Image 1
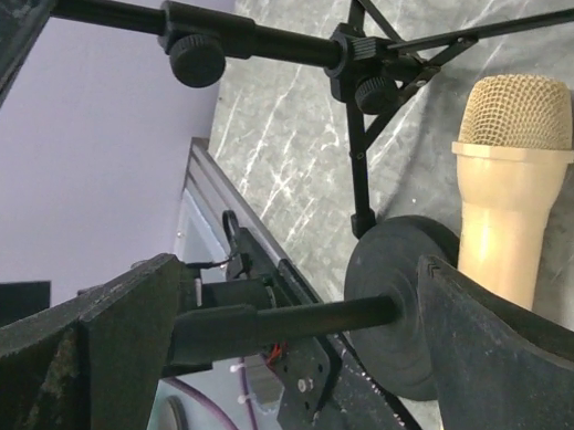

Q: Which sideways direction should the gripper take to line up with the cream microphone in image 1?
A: right
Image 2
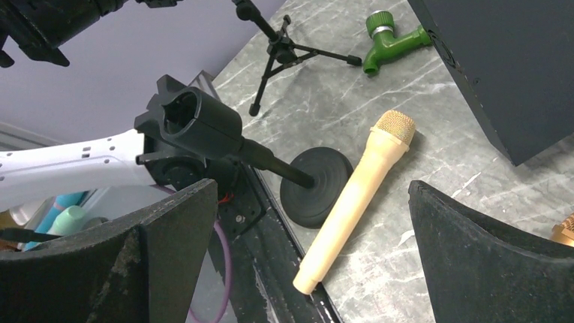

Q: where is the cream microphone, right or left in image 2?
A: right
